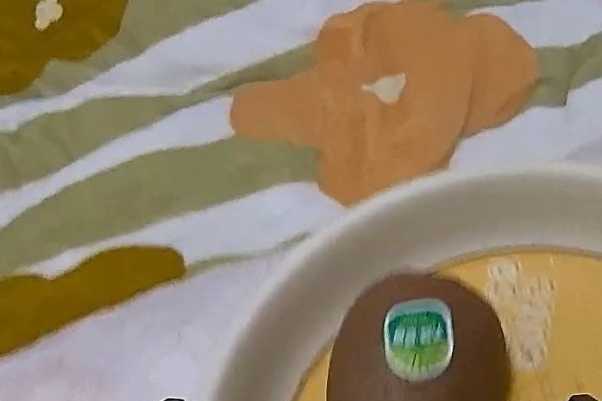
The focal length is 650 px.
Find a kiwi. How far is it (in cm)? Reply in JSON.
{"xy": [418, 387], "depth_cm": 16.4}
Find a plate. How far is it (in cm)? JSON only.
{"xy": [474, 202], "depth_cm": 21.6}
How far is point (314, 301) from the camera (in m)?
0.21
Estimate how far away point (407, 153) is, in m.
0.53
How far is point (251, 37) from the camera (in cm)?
62.4
